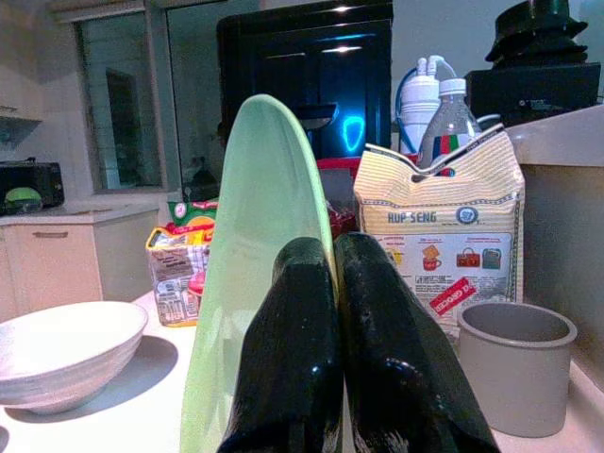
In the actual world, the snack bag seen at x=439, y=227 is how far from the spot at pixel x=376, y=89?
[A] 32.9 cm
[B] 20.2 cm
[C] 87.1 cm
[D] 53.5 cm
[A] 32.9 cm

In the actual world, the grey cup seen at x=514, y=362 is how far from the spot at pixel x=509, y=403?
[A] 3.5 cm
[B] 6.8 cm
[A] 3.5 cm

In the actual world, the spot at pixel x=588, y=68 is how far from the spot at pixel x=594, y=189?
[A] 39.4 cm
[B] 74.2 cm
[B] 74.2 cm

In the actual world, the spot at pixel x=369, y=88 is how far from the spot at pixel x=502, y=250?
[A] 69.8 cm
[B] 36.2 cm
[B] 36.2 cm

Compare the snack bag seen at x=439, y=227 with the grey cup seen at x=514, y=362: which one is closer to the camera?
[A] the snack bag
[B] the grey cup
[B] the grey cup

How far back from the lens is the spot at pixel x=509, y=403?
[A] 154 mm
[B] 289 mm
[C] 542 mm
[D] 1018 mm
[B] 289 mm

